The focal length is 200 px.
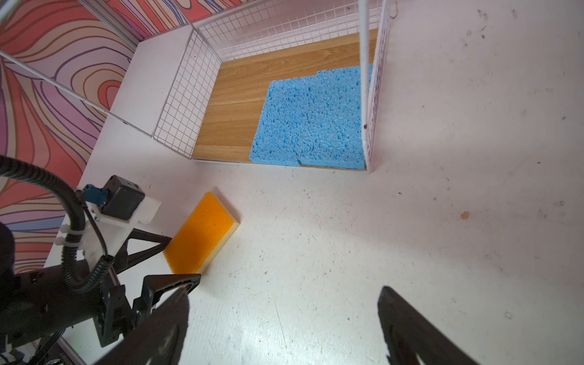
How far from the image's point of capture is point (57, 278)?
0.626 feet

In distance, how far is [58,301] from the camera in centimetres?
18.4

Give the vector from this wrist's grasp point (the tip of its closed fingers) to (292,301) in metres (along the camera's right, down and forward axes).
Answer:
(0.015, 0.079, 0.141)

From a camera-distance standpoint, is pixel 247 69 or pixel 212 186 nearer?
pixel 212 186

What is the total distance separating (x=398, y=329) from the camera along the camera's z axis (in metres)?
0.08

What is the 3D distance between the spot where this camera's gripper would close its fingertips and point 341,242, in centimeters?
15.5

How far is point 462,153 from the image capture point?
208 mm

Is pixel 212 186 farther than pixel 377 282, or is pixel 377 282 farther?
pixel 212 186

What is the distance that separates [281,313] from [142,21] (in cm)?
81.4

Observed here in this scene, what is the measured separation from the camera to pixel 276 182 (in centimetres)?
28.9

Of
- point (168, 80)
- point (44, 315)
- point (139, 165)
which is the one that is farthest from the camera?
point (168, 80)

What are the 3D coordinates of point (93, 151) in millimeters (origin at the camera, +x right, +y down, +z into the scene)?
(-507, -79, 558)

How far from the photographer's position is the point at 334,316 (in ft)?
0.70

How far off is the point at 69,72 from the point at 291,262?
2.495 ft

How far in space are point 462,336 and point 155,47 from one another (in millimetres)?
812

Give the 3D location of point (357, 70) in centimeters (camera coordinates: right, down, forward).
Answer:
(9.6, -12.9, 25.2)

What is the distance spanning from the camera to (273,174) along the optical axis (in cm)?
29.5

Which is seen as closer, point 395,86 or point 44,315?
point 44,315

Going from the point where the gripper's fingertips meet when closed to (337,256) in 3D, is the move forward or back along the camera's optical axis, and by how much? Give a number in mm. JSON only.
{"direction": "forward", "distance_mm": 135}

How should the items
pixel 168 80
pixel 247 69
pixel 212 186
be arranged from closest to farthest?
pixel 212 186 < pixel 247 69 < pixel 168 80

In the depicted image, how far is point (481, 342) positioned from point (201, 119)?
44.1 centimetres

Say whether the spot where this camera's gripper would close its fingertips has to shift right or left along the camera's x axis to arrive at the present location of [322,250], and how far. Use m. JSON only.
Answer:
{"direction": "right", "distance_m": 0.051}

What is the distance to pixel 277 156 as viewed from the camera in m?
0.27

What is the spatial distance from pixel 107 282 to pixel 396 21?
45.1cm

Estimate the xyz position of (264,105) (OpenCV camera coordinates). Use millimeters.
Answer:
(-23, -107, 304)

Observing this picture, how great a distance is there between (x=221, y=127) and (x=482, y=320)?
1.239 feet

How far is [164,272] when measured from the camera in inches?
12.95
